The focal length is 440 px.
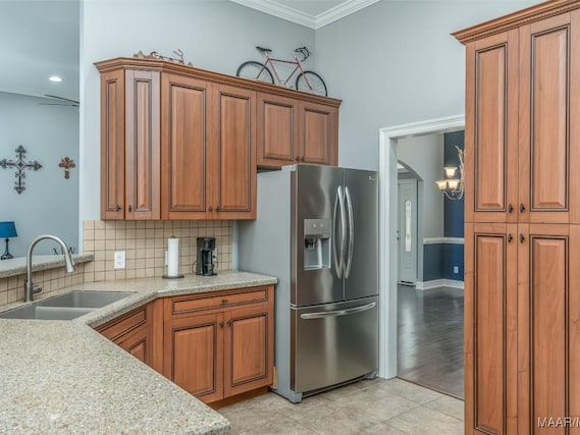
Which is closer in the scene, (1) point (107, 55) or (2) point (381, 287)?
(1) point (107, 55)

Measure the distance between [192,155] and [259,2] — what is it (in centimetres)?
177

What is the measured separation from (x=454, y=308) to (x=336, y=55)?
13.9 feet

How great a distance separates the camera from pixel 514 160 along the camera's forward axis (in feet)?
7.79

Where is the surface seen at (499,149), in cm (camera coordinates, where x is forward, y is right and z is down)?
(243, 114, -37)

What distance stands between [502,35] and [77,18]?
3.71m

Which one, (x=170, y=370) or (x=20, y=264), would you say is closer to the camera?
(x=20, y=264)

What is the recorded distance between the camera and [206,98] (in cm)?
326

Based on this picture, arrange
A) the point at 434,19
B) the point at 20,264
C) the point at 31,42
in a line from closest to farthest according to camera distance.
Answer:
the point at 20,264, the point at 434,19, the point at 31,42

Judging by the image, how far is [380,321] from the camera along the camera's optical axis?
3.81m

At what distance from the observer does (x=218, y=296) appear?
306 centimetres

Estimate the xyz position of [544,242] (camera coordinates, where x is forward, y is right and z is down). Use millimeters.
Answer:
(2261, 1282, 128)

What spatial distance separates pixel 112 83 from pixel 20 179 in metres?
3.87

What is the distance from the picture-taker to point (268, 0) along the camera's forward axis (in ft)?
13.3

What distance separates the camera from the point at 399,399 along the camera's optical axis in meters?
3.34

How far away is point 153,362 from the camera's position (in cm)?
276

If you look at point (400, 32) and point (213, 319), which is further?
point (400, 32)

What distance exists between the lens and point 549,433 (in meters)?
2.25

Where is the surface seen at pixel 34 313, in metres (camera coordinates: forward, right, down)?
(2.33, -1.37, 0.51)

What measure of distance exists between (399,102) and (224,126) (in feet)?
4.82

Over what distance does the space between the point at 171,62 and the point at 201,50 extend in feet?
2.39

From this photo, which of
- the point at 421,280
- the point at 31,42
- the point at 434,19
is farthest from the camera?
the point at 421,280

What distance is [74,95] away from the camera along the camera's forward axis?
21.5 feet
